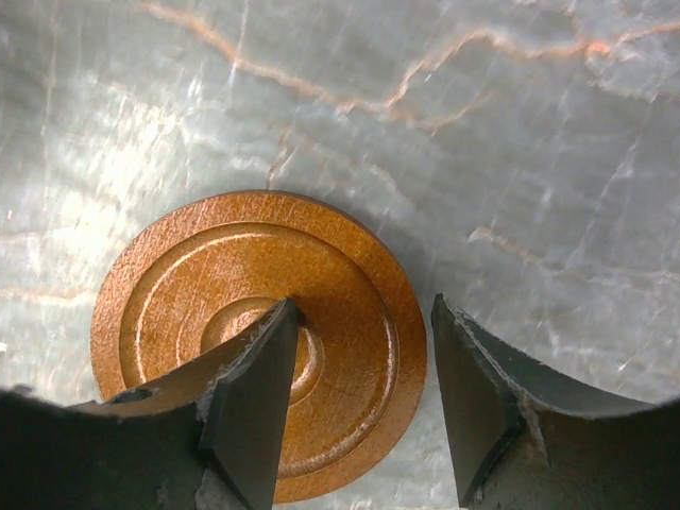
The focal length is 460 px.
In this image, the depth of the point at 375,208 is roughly 15.0 centimeters.
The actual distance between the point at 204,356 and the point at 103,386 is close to 8.2 centimeters.
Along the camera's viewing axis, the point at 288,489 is 16.4 centimeters out.
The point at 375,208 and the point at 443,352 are 5.2 centimeters apart.
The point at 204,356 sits 9.9 centimeters from the camera.
